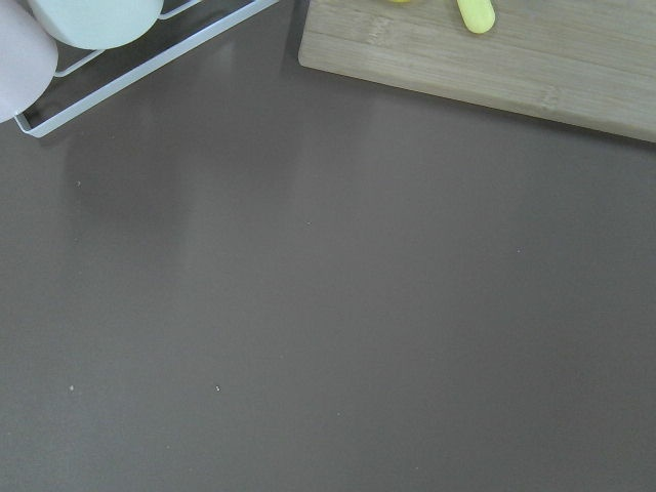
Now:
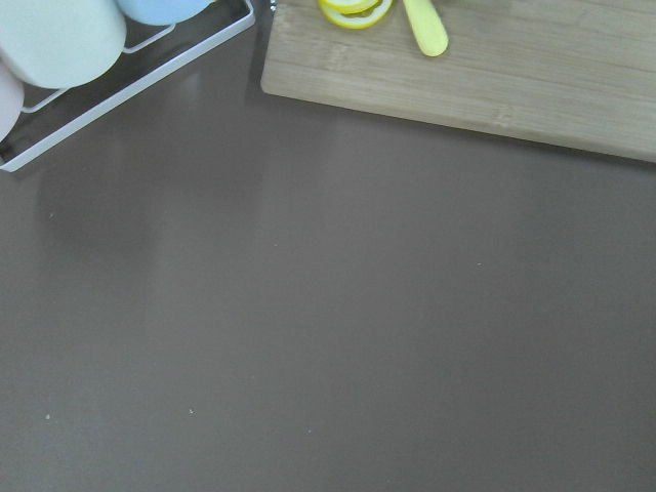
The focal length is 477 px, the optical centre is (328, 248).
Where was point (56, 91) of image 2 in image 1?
[91, 53]
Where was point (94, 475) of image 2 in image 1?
[117, 448]
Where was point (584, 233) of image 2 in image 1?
[625, 223]
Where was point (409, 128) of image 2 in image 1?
[450, 108]
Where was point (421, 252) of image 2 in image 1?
[457, 237]
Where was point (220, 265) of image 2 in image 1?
[250, 242]
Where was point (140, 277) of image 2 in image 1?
[169, 251]
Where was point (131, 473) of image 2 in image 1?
[154, 447]
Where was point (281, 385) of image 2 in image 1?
[308, 366]
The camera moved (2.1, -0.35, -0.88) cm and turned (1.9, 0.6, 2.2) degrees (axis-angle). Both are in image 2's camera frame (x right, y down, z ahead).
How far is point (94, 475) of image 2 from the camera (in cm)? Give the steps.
Match in image 1: (117, 448)
Lens distortion: small
With the camera's turn undone = (117, 448) rotated by (-1.9, -0.6, -2.2) degrees = (116, 476)
Parallax in x = 116 − 94 = 22 px
Pixels from centre = 116 − 328 = -212 px
Depth = (focal length × move right − pixels from centre × move ahead) ÷ parallax = (477 × 2.1 − (-212) × (-0.88)) ÷ 22 = (1001.7 − 186.56) ÷ 22 = 815.14 ÷ 22 = 37.1 cm
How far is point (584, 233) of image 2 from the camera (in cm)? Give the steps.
Match in image 1: (625, 223)
Lens distortion: small
With the camera's turn undone = (625, 223) rotated by (-1.9, -0.6, -2.2) degrees = (617, 228)
Parallax in x = 617 − 584 = 33 px
Pixels from centre = 617 − 328 = 289 px
Depth = (focal length × move right − pixels from centre × move ahead) ÷ parallax = (477 × 2.1 − 289 × (-0.88)) ÷ 33 = (1001.7 − (-254.32)) ÷ 33 = 1256.02 ÷ 33 = 38.1 cm
